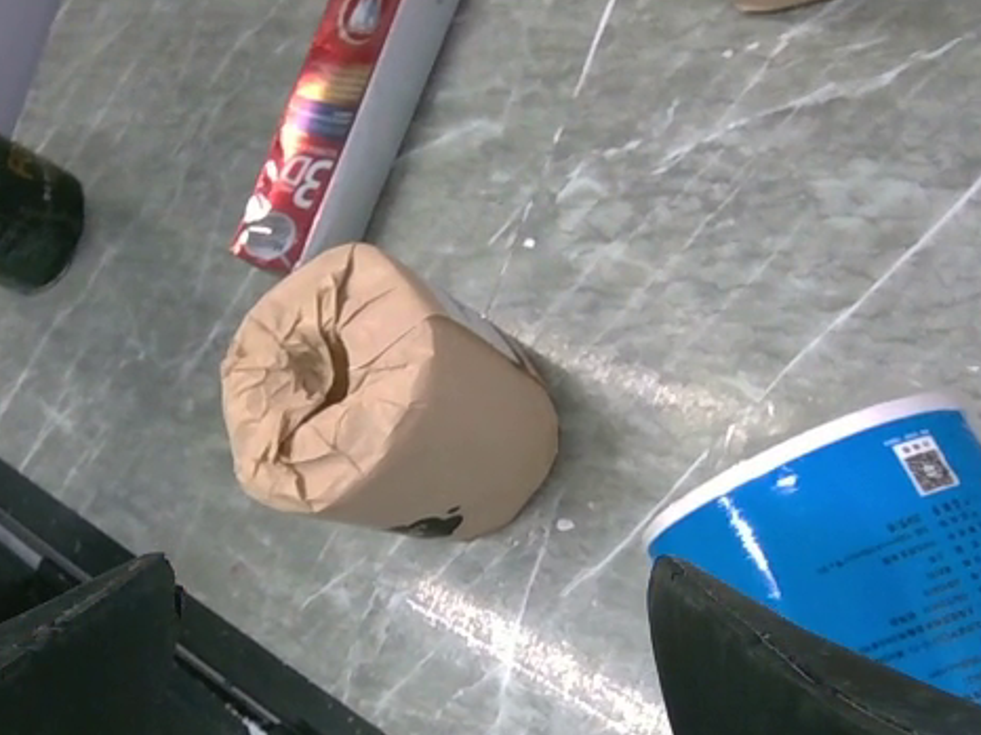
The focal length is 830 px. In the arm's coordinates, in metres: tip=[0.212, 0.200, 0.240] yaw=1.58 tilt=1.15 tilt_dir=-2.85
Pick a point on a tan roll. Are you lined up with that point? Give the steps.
Tan roll: pixel (382, 405)
Spot straight below the gripper: (727, 610)
Gap right in the picture: about -0.086 m
Gap up in the picture: about 0.071 m
Picture right, in the arm's axes = (cos(yaw), sin(yaw)) = (cos(1.58), sin(1.58)) = (-0.009, 1.000)
Picture up, in the arm's axes = (-sin(yaw), cos(yaw)) = (-1.000, -0.009)
Move = gap right * picture right + gap up * picture up = -0.086 * (-0.009, 1.000) + 0.071 * (-1.000, -0.009) = (-0.070, -0.087) m
Target = tip + move = (0.212, 0.200) + (-0.070, -0.087) = (0.142, 0.113) m
Length of the move = sqrt((-0.070)^2 + (-0.087)^2) = 0.112 m
Lined up (within 0.02 m)? 0.112 >= 0.02, so no
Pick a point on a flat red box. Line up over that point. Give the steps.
Flat red box: pixel (350, 97)
Spot straight below the gripper: (727, 610)
Gap right in the picture: about -0.165 m
Gap up in the picture: about 0.270 m
Picture right, in the arm's axes = (cos(yaw), sin(yaw)) = (cos(1.58), sin(1.58)) = (-0.009, 1.000)
Picture up, in the arm's axes = (-sin(yaw), cos(yaw)) = (-1.000, -0.009)
Move = gap right * picture right + gap up * picture up = -0.165 * (-0.009, 1.000) + 0.270 * (-1.000, -0.009) = (-0.269, -0.167) m
Target = tip + move = (0.212, 0.200) + (-0.269, -0.167) = (-0.057, 0.033) m
Length of the move = sqrt((-0.269)^2 + (-0.167)^2) = 0.317 m
Lined up to begin with (within 0.02 m)? 0.317 >= 0.02, so no
